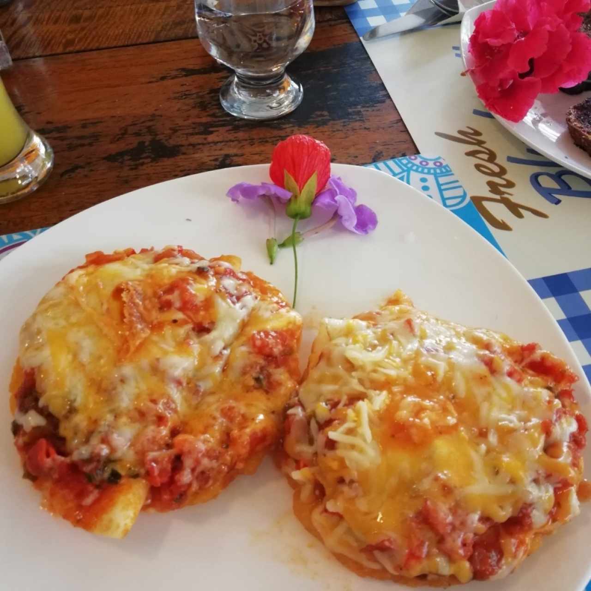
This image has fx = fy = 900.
Q: Estimate the distance from the camera to the green flower stem seen at [295, 257].
A: 36.8 centimeters
Q: Estimate the distance from the camera to the red flower seen at [301, 161].
A: 38.1 centimeters
Q: Estimate the distance from the camera to the point at [97, 298].
A: 32.0 centimeters
Q: Estimate the distance from the camera to the point at [416, 448].
A: 29.5 centimeters
Q: Estimate the distance from the camera to the point at [397, 221].
A: 38.3 centimeters
Q: Estimate the distance from the camera to the point at [507, 468].
A: 29.4 centimeters
